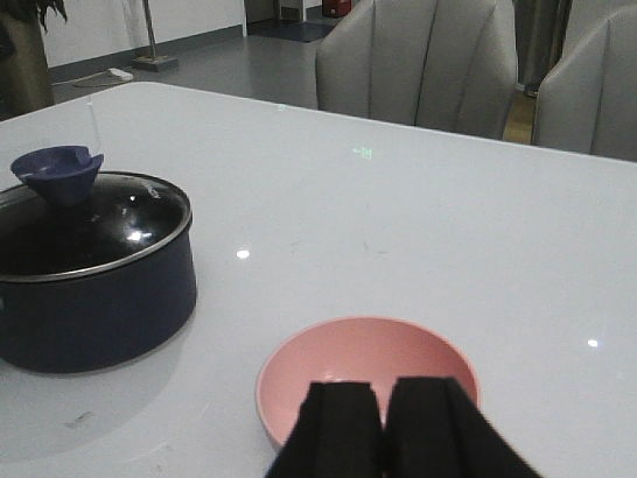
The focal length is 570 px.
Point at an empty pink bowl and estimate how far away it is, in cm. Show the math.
Position in the image: (368, 373)
Opposite edges: (256, 395), (457, 350)
Apparent span = √((457 - 256)² + (395 - 350)²) = 206 px
Real span ≈ 13.4 cm
Distance = focal length · real span / apparent span = 570 · 13.4 / 206 = 37.1 cm
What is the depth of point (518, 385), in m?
0.433
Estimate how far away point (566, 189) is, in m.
0.741
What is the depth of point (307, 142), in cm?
86.3
